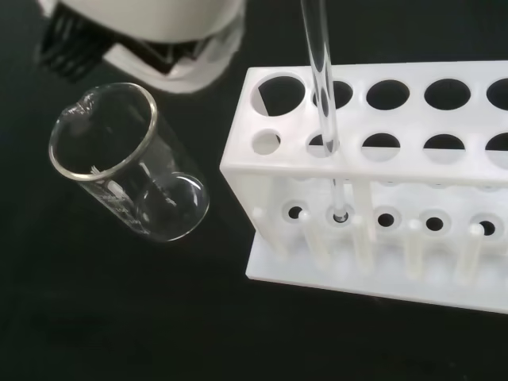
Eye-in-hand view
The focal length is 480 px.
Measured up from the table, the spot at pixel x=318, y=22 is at 17 centimeters.
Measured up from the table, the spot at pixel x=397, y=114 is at 9 centimeters.
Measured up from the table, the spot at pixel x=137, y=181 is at 7 centimeters.
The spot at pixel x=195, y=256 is 0 centimeters above the table.
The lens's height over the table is 29 centimeters.
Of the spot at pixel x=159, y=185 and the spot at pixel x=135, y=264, the spot at pixel x=159, y=185 is higher.
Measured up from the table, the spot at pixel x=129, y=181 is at 8 centimeters.
